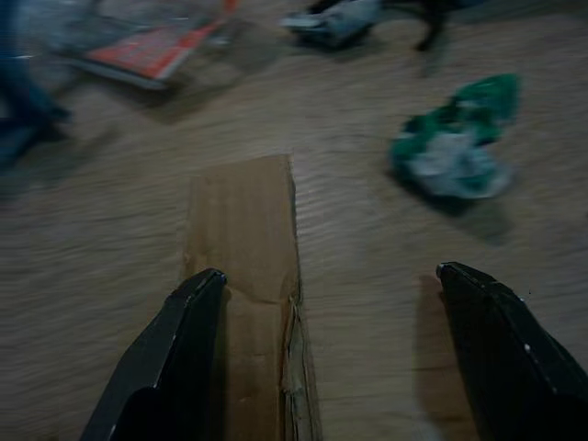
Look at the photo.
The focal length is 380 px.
Need the closer of the spot at pixel (462,423) and the cardboard strip at (243,276) to the camera.
Answer:
the spot at pixel (462,423)
Tell me the distance between the camera and the blurred green wrapper at (456,138). Give it in m.
Answer:
0.123 m
which one closer to camera, the spot at pixel (223,112) or the spot at pixel (264,297)?
Answer:
the spot at pixel (264,297)
Given the spot at pixel (119,64) and the spot at pixel (303,124), return the one closer to the camera.
Answer:
the spot at pixel (303,124)
From this vantage point, how far off is the spot at pixel (338,208) (m)?
Answer:
0.131 m
The spot at pixel (140,43) — depth (m)?
Answer:
0.202 m
Now find how far the cardboard strip at (243,276) is from the blurred green wrapper at (456,138). Give it in m.
Answer:
0.083 m
